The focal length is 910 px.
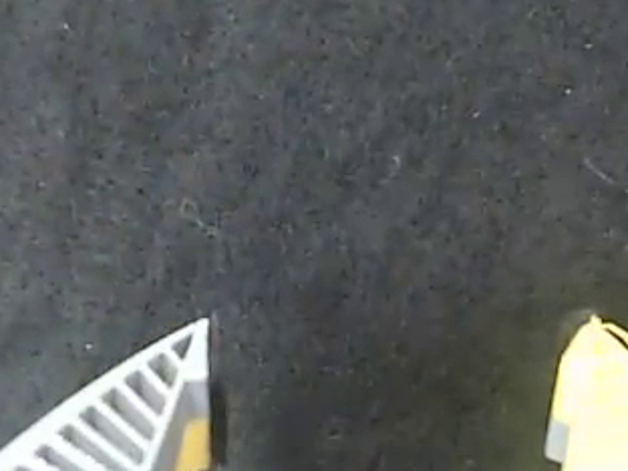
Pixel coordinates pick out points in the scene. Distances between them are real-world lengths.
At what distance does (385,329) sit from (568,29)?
0.179ft

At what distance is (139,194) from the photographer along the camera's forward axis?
145 millimetres

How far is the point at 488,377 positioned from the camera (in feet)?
0.465

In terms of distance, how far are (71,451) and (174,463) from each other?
13 millimetres

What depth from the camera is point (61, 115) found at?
146mm

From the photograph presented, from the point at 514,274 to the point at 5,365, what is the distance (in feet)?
0.270

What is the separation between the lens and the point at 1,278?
0.146 meters

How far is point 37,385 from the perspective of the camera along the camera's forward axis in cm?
14.5

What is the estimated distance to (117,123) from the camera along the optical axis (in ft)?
0.479

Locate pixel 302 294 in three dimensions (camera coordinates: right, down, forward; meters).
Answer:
(-0.002, 0.009, 0.144)

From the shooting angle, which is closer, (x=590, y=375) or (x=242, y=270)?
(x=590, y=375)

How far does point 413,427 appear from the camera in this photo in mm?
142

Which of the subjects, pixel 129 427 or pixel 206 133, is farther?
pixel 206 133

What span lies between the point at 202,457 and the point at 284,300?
3.5 centimetres

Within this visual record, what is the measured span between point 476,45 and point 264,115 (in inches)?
1.38

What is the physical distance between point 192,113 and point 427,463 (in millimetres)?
66

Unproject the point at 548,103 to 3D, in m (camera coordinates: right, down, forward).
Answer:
(0.036, -0.021, 0.142)

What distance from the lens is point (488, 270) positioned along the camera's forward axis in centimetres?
14.2

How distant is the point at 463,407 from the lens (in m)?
0.142

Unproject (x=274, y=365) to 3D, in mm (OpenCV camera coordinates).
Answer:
(-6, 21, 144)

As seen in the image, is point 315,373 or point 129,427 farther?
point 315,373
